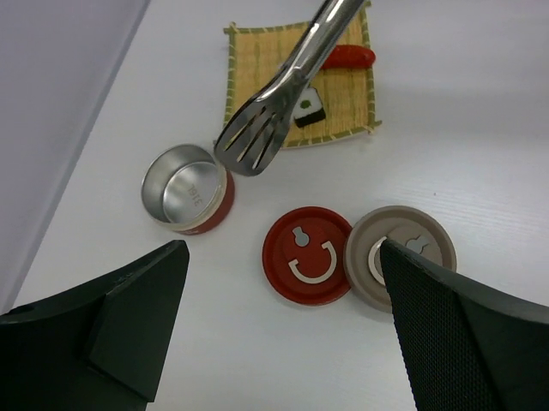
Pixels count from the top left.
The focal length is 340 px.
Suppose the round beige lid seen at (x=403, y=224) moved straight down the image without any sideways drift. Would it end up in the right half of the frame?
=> yes
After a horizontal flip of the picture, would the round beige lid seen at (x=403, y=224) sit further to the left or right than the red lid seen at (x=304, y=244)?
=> left
